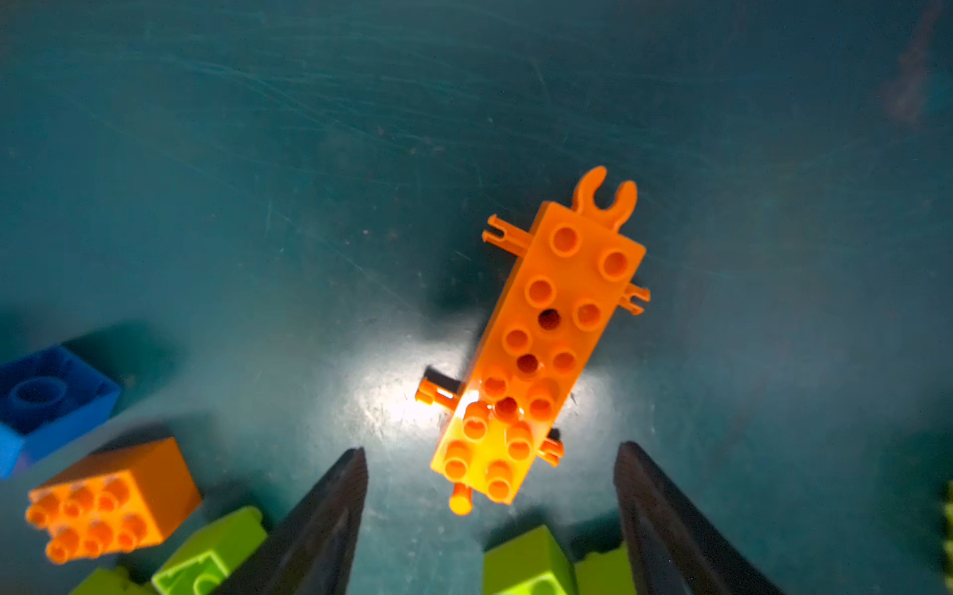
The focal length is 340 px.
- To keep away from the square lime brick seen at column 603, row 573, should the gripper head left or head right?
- Left.
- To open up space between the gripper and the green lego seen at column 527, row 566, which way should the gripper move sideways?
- Left.
